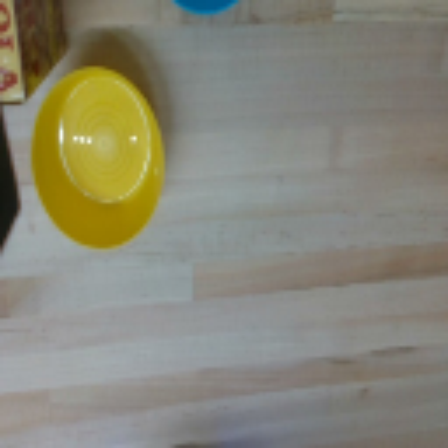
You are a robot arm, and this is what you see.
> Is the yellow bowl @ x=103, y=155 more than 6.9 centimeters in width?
Yes
